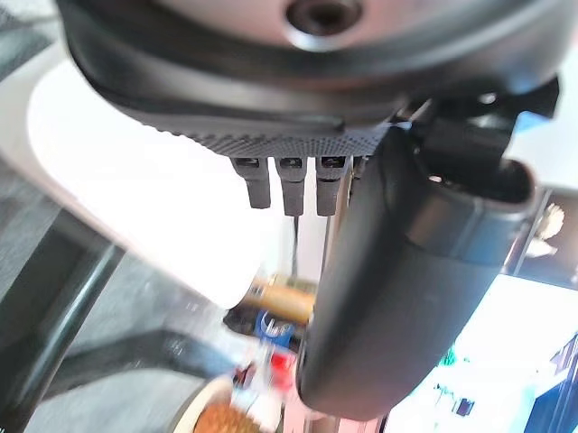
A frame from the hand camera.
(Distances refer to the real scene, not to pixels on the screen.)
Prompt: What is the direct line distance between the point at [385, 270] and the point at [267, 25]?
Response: approximately 5.4 centimetres

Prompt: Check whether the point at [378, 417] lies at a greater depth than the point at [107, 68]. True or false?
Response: true

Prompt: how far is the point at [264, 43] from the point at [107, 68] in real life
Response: approximately 2.9 centimetres

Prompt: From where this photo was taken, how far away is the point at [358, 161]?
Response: approximately 11.7 centimetres

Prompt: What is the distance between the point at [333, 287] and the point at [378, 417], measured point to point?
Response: approximately 5.6 centimetres

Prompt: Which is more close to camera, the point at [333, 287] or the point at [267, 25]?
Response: the point at [267, 25]

